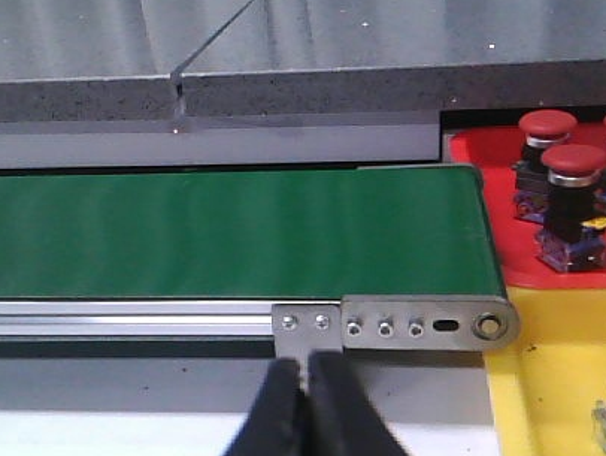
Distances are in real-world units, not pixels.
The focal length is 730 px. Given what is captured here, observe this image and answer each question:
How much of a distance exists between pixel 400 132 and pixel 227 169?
0.160 metres

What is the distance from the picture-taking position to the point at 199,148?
0.660m

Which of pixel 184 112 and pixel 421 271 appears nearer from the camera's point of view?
pixel 421 271

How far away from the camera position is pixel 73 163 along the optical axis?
686 mm

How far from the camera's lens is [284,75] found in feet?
1.988

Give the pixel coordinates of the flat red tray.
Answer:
(484, 156)

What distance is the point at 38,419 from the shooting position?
39.3 cm

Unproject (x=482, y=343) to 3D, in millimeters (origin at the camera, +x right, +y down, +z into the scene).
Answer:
(83, 53, 342)

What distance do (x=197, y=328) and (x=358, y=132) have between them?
1.054ft

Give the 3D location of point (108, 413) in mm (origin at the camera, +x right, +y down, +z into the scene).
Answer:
(-103, 98, 393)

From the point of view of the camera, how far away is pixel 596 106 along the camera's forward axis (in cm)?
59.5

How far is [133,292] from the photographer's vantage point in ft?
1.190

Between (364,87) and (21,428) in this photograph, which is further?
(364,87)

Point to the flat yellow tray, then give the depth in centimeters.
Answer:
[529, 425], 32.5 centimeters

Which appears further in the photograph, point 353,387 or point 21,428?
point 21,428

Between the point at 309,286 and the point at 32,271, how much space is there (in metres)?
0.149

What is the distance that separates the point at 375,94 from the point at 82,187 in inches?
9.96

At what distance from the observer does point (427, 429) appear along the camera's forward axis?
0.365m

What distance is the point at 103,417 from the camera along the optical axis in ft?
1.279
